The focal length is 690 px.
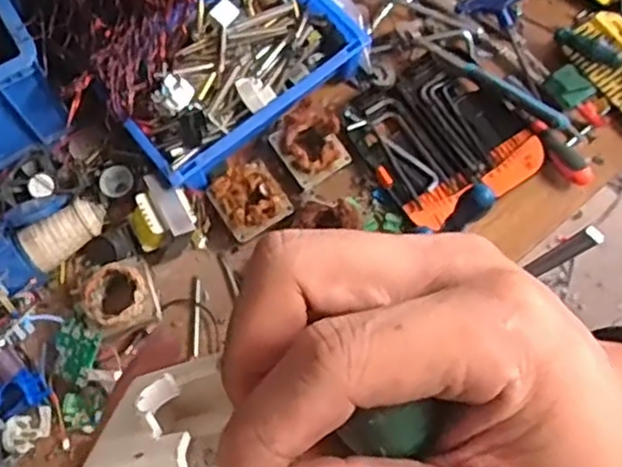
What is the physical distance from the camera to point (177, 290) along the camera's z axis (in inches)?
33.78

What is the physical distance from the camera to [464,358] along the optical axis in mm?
146

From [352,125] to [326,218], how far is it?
5.74 inches

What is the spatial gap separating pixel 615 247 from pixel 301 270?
1677 millimetres

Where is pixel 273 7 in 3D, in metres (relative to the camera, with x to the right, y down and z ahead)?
(-0.050, -0.300, 0.888)

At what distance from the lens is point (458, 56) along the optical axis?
0.927 metres

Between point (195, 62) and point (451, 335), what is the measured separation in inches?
30.51

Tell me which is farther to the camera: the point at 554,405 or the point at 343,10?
the point at 343,10

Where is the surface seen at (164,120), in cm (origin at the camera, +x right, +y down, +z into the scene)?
(-18.6, -14.4, 85.8)

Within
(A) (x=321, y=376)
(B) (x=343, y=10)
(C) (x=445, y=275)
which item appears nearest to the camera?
(A) (x=321, y=376)

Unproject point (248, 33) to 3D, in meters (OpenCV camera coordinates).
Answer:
(-0.080, -0.258, 0.866)

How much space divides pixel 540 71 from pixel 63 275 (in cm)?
69.2

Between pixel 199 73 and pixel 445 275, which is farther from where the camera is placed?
pixel 199 73

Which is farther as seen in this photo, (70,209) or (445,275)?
(70,209)

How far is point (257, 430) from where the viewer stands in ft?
0.474

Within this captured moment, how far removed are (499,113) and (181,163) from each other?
0.432 metres

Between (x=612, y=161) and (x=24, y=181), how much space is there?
76.7cm

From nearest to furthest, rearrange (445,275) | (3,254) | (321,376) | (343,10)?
(321,376)
(445,275)
(3,254)
(343,10)

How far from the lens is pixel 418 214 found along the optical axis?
2.837 feet

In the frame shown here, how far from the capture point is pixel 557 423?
0.506 ft

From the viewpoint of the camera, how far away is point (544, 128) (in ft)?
2.941

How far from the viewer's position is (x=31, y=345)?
0.832 metres

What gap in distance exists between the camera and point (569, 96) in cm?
93.6
